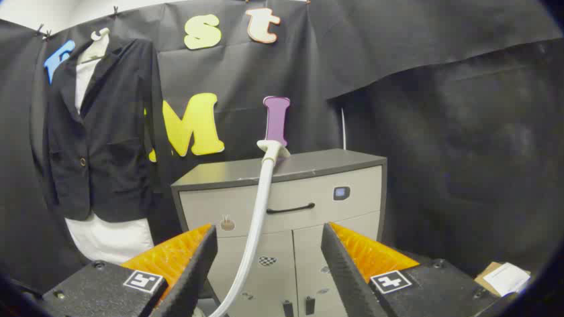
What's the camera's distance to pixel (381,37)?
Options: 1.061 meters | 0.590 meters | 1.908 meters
0.590 meters
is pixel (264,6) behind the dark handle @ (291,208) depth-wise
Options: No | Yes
Yes
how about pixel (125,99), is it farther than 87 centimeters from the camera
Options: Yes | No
No
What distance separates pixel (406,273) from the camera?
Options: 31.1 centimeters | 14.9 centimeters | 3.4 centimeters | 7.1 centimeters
7.1 centimeters
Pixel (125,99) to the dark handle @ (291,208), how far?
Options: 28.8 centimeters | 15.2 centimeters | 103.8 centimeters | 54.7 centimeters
54.7 centimeters
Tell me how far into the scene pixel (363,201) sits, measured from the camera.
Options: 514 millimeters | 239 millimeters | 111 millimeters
514 millimeters
